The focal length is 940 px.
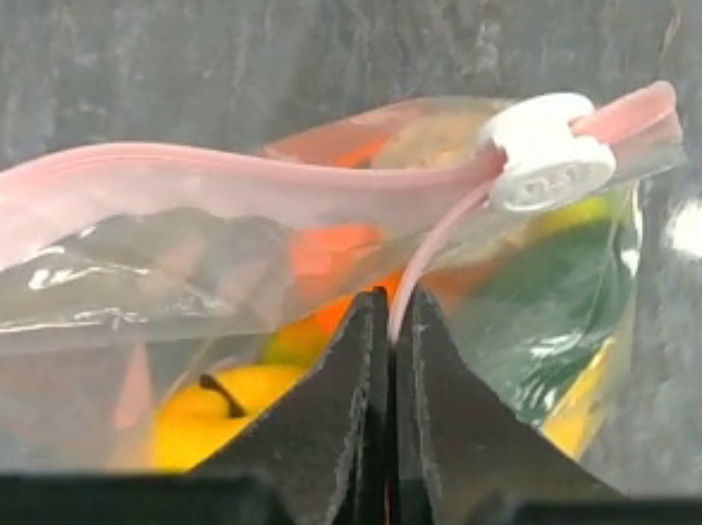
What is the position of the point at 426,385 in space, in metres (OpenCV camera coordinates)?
(0.008, 0.013, 0.102)

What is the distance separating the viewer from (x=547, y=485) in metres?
0.076

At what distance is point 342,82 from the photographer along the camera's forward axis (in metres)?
0.457

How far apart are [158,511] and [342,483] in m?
0.045

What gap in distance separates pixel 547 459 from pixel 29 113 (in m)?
0.460

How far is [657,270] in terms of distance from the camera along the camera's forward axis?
41.0cm

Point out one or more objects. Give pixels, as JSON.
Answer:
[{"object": "pink zipper", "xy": [106, 184]}]

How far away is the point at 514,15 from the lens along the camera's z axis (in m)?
0.442

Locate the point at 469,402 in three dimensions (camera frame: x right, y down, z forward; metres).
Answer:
(0.012, 0.014, 0.097)

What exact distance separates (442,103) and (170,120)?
140 mm

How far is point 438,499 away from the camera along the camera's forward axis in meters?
0.072

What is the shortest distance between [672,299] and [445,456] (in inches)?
13.76

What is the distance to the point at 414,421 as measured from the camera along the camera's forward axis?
94 mm

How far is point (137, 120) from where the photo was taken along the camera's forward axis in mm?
478

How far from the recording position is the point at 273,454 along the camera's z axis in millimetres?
85
